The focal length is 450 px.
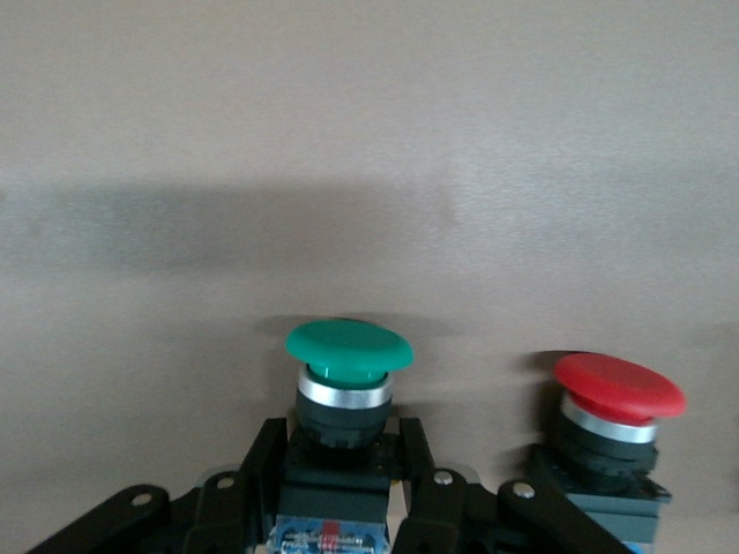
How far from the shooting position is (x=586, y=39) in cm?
14.8

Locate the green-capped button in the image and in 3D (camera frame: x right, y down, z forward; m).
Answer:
(350, 349), at (-0.006, 0.020, 0.129)

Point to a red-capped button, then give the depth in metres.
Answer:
[619,392], 0.134 metres

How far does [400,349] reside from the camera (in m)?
0.133

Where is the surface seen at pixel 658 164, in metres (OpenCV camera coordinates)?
(0.100, -0.040, 0.155)

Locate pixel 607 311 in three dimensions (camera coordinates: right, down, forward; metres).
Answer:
(0.086, 0.012, 0.162)

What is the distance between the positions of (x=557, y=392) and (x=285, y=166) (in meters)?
0.127

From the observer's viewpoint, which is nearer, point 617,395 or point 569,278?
point 617,395

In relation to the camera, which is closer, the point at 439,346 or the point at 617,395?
the point at 617,395

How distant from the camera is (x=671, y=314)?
6.43 inches

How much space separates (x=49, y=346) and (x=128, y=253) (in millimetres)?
45

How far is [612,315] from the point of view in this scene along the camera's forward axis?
6.39 inches

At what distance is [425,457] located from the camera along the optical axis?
0.130 meters

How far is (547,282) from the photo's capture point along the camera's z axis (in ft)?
0.523

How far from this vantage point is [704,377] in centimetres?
16.8

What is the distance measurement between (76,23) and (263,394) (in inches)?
5.38

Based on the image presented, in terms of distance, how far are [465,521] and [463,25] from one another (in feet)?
0.482

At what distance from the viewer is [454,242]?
156mm
